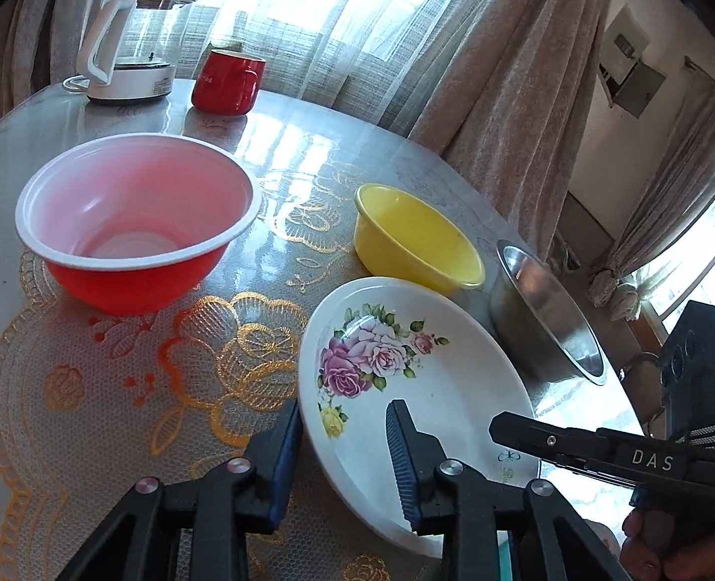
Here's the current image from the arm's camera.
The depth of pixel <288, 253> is 7.9 inches.
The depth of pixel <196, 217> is 5.9 inches.
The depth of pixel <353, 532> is 3.8 inches.
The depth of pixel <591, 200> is 67.2 inches.
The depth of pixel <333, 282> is 7.9 inches.
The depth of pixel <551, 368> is 8.6 inches.
